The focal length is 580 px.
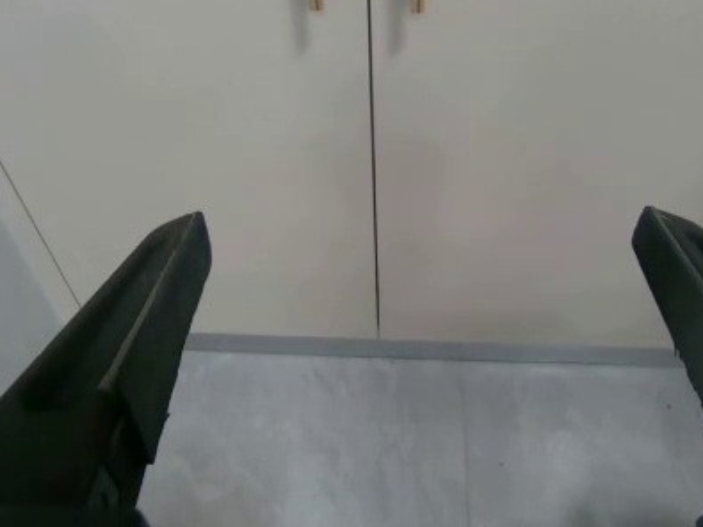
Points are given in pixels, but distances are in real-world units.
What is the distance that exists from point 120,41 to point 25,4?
0.083 metres

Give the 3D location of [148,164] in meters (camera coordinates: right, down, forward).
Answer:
(-0.220, -0.108, 0.643)

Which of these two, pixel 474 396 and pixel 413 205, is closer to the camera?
pixel 413 205

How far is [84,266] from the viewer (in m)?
0.769

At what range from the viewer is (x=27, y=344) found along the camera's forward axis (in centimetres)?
78.3

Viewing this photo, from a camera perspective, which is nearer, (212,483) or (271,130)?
(271,130)

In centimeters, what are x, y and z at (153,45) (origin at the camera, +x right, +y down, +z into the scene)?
(-18.2, -20.2, 54.3)

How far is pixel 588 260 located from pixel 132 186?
0.540m

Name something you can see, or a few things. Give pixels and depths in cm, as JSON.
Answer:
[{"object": "cupboard doors", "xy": [527, 125], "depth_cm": 56.5}]

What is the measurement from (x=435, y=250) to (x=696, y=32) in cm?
34.7

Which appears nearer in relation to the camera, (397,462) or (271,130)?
(271,130)

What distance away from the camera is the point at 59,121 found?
61.4 centimetres

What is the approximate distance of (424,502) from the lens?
771 mm

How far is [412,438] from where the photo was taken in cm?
84.2

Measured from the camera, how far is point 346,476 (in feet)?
2.652

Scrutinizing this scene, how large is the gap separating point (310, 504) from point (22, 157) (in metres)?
0.553

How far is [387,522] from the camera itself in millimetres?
757

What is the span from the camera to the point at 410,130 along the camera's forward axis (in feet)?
1.914
